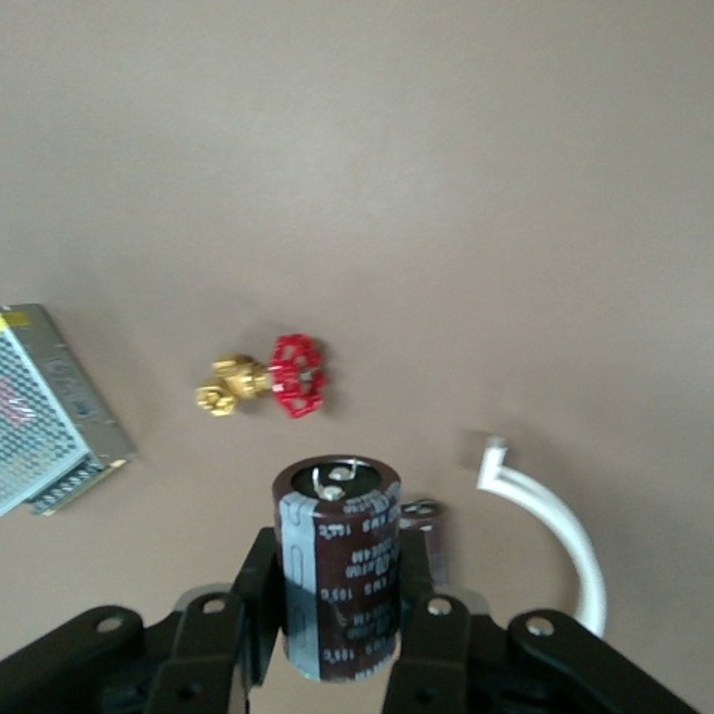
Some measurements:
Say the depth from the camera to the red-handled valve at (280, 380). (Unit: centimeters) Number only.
32.9
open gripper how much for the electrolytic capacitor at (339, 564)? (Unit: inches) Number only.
1.1
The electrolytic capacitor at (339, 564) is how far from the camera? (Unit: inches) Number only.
5.0
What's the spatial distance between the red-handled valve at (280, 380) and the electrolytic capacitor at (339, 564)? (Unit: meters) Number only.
0.211
